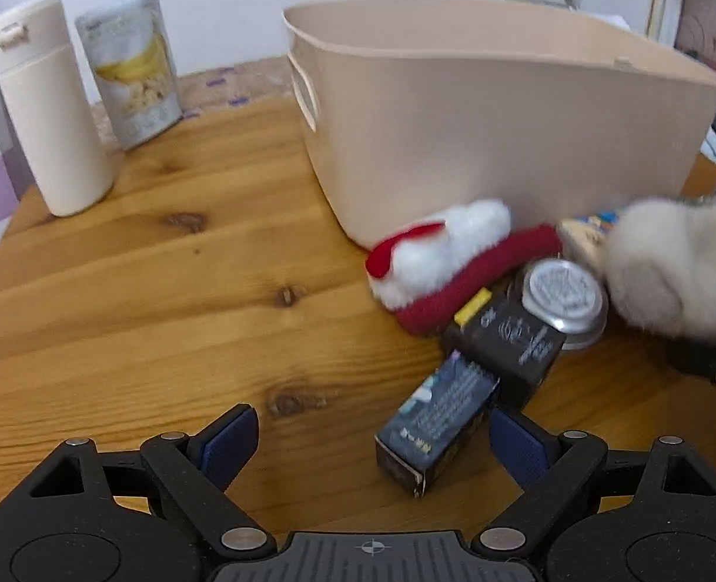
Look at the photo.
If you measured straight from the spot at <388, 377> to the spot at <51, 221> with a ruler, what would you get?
About 30.7 centimetres apart.

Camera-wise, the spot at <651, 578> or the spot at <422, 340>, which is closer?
The spot at <651, 578> is nearer.

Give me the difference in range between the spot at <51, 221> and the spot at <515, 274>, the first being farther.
by 9.3 centimetres

